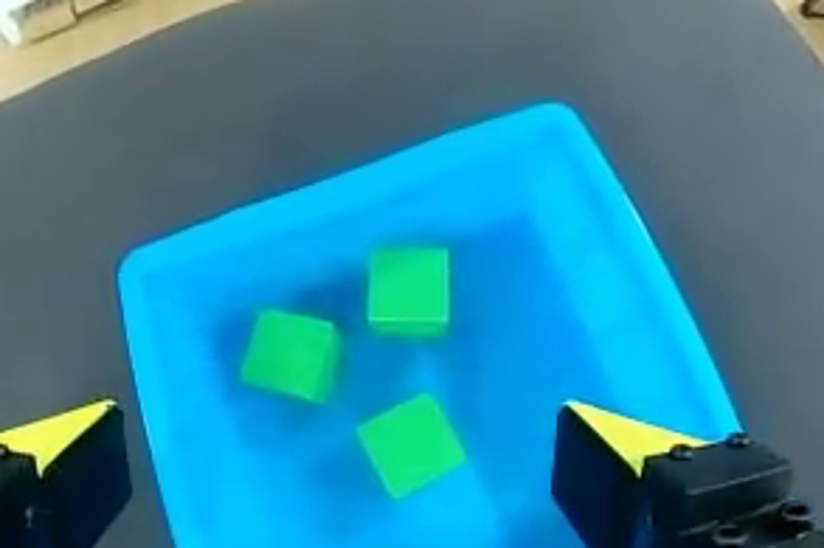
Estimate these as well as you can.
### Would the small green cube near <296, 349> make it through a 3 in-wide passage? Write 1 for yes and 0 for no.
1

